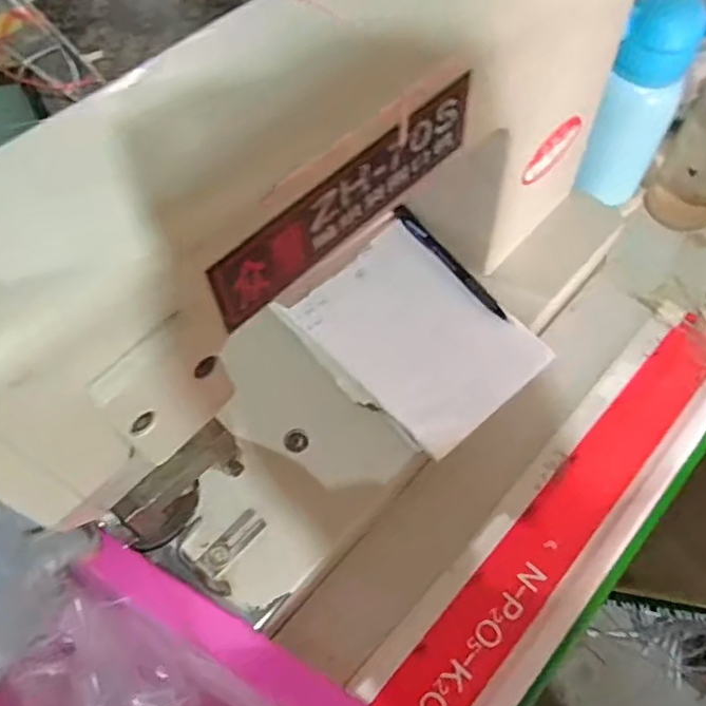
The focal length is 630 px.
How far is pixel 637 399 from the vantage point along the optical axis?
0.50 metres

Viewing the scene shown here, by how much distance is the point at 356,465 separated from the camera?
42.6cm

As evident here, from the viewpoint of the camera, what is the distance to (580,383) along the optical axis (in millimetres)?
509

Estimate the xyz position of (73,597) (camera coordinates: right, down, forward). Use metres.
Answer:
(-0.163, 0.144, 0.366)

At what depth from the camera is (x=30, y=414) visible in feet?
0.73

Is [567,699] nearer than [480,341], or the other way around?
[480,341]

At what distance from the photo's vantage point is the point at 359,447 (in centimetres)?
43.3

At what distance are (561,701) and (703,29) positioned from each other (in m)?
0.93

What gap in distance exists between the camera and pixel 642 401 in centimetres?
50.1

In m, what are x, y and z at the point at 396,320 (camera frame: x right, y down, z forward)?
(0.034, -0.024, 0.482)

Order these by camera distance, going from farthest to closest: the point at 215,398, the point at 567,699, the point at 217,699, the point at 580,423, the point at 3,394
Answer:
the point at 567,699 → the point at 580,423 → the point at 217,699 → the point at 215,398 → the point at 3,394

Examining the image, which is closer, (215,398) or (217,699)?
(215,398)

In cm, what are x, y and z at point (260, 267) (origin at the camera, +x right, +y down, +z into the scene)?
(-3.9, -3.6, 27.5)

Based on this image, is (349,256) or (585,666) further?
(585,666)

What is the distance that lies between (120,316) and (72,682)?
24.1 cm

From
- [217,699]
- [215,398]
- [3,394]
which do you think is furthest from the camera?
[217,699]

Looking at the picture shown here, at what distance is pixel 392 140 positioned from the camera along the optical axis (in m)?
0.30

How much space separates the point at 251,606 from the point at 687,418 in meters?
0.37

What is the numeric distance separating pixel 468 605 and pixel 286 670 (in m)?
0.14

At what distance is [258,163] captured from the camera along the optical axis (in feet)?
0.81

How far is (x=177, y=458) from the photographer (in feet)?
1.15

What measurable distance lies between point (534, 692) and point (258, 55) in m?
0.41

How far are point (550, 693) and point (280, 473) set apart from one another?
0.79 meters
